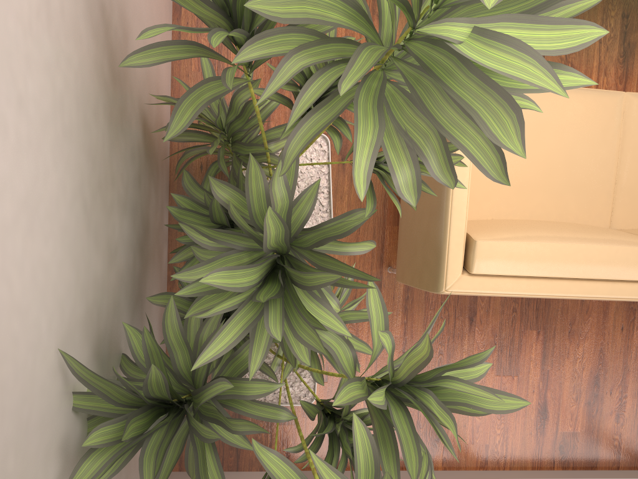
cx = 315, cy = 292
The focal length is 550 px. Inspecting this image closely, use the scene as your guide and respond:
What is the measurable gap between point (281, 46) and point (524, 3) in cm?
45

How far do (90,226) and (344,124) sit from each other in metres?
0.79

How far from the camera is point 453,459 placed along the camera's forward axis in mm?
2870

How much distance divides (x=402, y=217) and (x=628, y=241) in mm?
889

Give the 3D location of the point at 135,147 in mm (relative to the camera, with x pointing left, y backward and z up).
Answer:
(597, -1830, 484)

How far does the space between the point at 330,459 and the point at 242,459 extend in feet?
3.64

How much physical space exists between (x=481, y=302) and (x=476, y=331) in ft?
0.49

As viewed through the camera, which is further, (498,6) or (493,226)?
(493,226)

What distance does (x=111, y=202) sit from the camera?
154 centimetres

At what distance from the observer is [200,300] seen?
1.38 meters

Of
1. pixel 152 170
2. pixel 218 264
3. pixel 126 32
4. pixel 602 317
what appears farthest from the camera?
pixel 602 317

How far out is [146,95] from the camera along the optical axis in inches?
78.1

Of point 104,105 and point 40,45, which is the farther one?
point 104,105

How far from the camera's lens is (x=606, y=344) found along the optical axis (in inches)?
114

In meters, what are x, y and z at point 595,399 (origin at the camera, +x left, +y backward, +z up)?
(-1.49, -2.92, -0.57)

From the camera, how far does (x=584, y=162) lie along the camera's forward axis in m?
2.34

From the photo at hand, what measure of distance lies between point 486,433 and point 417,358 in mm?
1759

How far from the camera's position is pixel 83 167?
1288 millimetres

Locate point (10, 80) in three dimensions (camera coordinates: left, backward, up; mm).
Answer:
(494, -892, 345)

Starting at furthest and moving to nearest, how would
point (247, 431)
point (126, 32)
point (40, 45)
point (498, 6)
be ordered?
point (126, 32) > point (247, 431) > point (40, 45) > point (498, 6)

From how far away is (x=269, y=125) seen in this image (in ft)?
8.49

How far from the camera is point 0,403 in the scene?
90 centimetres

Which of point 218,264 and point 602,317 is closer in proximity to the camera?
point 218,264
